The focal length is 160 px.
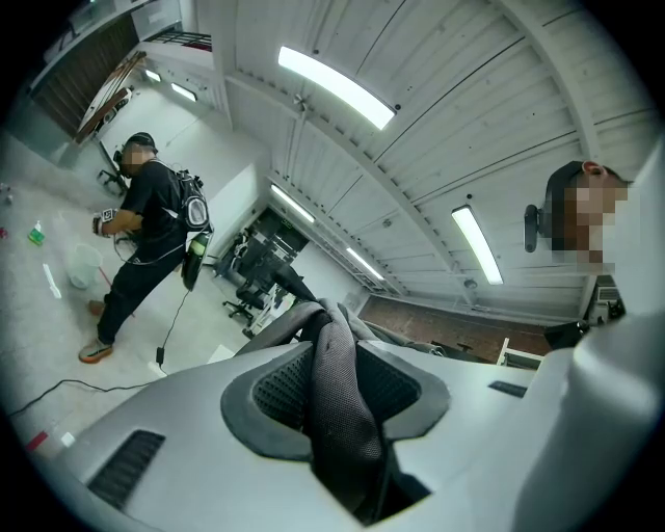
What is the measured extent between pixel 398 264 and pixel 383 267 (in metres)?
0.610

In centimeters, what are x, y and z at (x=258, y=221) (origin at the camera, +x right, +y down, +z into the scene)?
(-231.7, -132.4, 441.5)

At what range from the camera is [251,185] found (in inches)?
123.58

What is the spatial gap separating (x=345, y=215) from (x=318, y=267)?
1.719 metres

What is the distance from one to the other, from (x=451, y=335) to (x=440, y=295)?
3.498ft

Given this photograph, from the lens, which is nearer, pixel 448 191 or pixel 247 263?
pixel 448 191

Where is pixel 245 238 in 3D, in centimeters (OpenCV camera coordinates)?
(-255.4, -77.4, 414.6)

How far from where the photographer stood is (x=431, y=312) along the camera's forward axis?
11.261 ft

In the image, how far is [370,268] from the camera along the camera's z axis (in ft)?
12.654

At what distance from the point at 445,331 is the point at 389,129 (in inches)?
146.05

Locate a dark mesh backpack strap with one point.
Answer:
[339,405]

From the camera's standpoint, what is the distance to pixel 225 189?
7.943 ft

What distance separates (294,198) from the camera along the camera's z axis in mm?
3513

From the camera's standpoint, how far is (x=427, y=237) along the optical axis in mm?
2070

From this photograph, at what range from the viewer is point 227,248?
4118mm

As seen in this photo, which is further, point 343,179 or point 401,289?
point 401,289

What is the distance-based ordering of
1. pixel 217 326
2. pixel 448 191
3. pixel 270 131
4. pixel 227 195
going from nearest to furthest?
pixel 448 191 → pixel 217 326 → pixel 270 131 → pixel 227 195

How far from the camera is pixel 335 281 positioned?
4537mm
